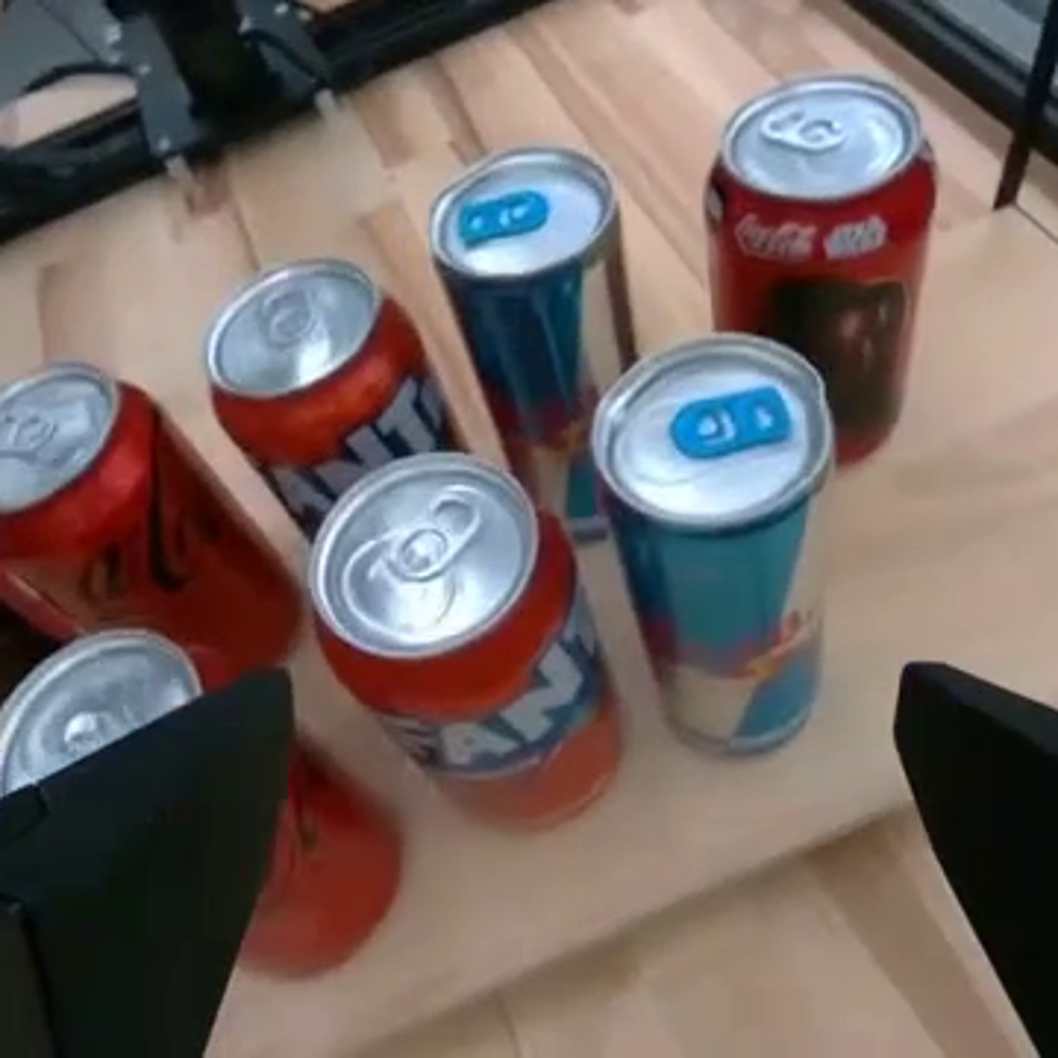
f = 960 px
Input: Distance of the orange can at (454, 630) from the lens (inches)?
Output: Approximately 8.2 in
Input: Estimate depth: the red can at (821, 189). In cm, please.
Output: Approximately 25.5 cm
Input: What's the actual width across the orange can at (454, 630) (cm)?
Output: Approximately 6.1 cm
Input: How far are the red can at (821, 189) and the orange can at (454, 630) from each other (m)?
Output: Approximately 0.156 m
